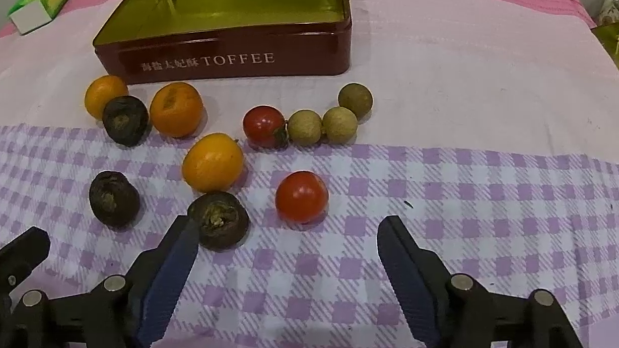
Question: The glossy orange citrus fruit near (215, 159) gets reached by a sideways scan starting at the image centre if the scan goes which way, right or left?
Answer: left

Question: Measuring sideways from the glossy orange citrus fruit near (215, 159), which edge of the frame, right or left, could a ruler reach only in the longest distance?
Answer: right

